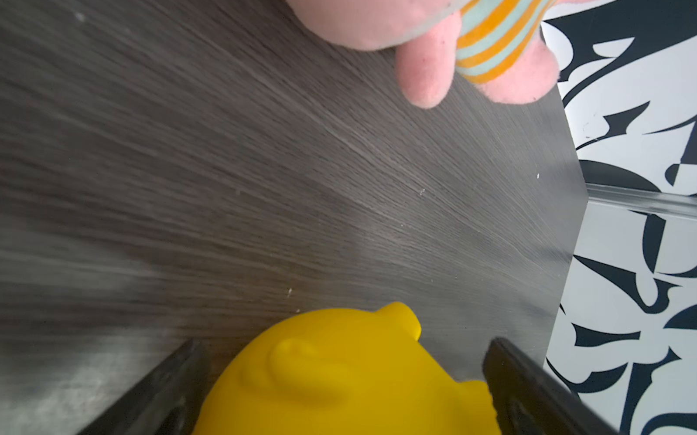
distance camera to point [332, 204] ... 6.0 in.
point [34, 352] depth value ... 3.4 in.
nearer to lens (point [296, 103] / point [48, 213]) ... Point [48, 213].
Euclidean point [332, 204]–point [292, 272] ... 1.5 in.
